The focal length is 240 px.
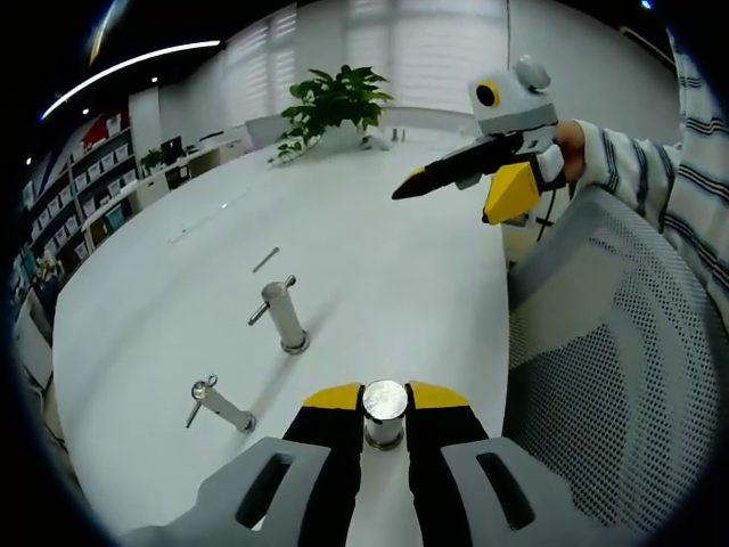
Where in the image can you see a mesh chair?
(616,341)

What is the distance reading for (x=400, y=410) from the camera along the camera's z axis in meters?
0.09

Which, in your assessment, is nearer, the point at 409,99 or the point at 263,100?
the point at 409,99

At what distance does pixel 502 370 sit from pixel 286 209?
0.43 meters

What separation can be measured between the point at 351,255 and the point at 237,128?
408.9 centimetres

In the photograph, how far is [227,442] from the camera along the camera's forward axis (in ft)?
0.41

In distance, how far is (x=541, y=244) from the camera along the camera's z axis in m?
0.24

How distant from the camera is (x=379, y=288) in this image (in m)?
0.26

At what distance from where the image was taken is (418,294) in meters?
0.25

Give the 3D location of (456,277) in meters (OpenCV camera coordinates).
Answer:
(0.088, -0.002, 0.269)

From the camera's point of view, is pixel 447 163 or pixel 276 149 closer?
pixel 447 163

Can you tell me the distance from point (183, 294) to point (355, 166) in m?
0.55

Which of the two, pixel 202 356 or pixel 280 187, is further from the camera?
pixel 280 187

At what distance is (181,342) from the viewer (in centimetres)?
18.7

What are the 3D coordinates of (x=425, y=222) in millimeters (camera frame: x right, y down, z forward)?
(71, -89, 369)

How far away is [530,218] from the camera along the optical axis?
104.5 cm

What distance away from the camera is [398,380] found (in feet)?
0.58

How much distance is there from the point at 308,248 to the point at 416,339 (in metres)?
0.19
